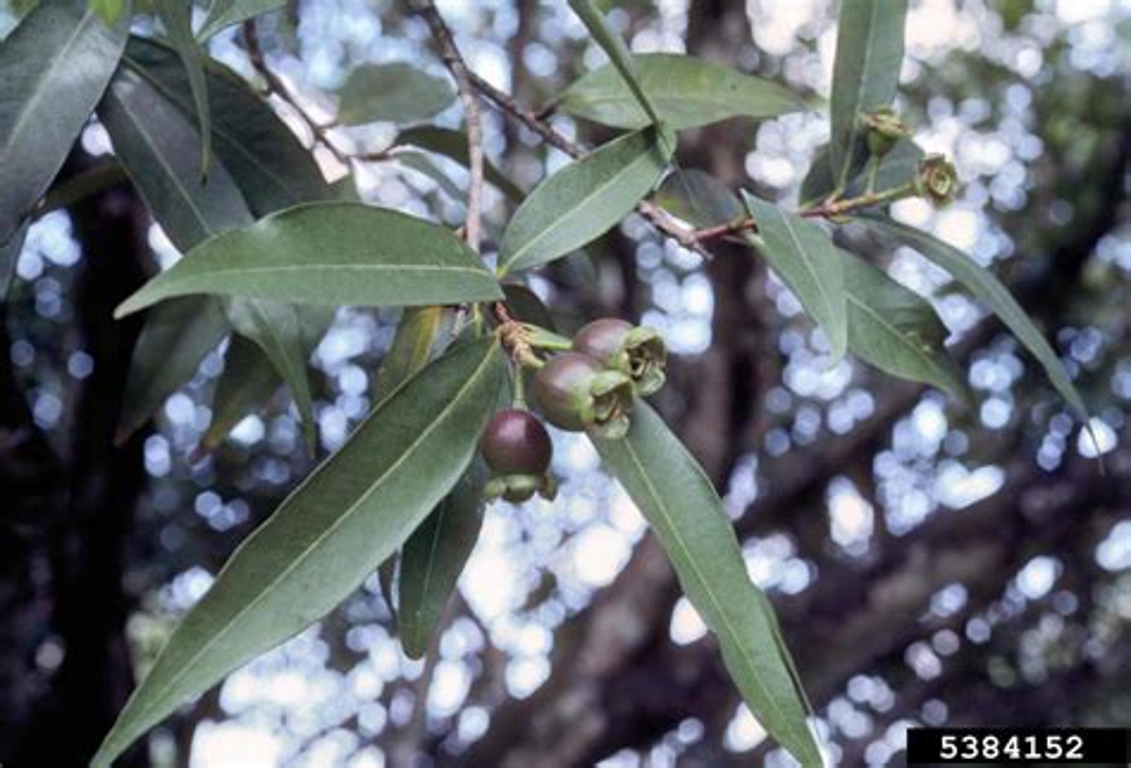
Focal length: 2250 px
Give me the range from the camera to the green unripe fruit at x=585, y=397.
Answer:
63.6cm
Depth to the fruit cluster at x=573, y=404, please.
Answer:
63.7cm
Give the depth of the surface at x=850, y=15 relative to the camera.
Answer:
79.9cm
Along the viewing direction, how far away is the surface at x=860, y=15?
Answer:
80.1cm
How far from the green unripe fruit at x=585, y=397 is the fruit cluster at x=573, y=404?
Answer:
0.4cm
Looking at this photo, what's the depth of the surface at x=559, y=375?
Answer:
64.1cm
